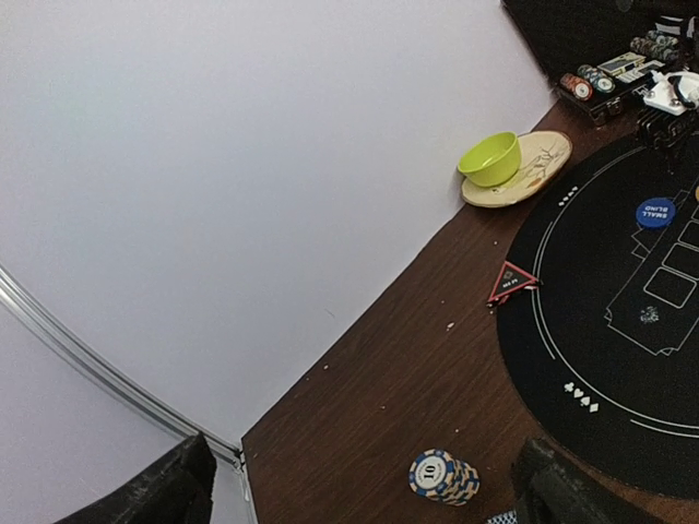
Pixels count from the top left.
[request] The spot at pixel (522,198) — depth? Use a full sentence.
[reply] The range from the camera to the spot at pixel (522,198) is 46.8 cm.
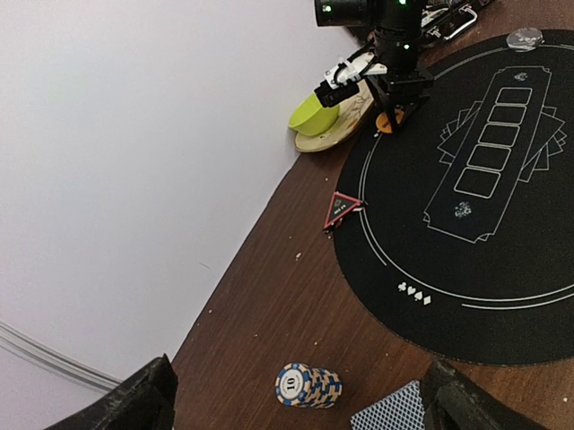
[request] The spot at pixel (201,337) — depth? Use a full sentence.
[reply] The range from the camera to the spot at pixel (201,337) is 49.1 cm.
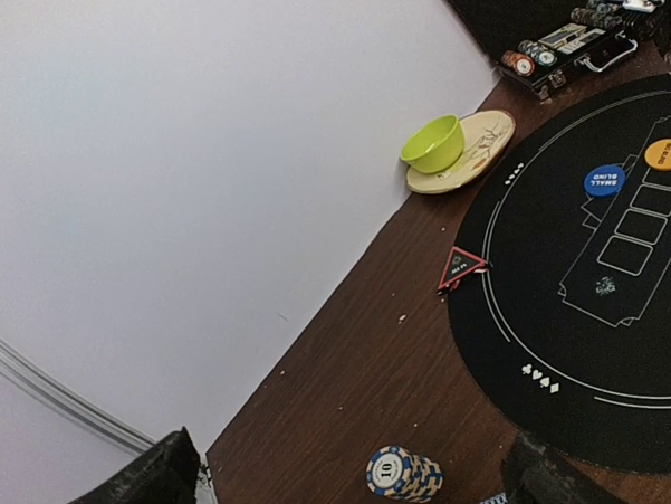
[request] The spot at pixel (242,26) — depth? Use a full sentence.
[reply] The range from the camera to the spot at pixel (242,26) is 47.5 cm.
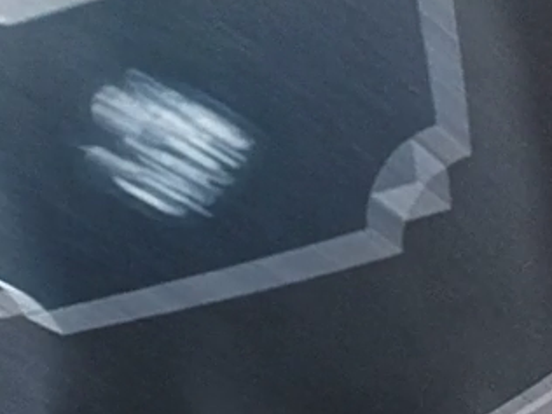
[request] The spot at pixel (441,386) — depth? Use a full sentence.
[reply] The range from the camera to the spot at pixel (441,386) is 11.1 cm.
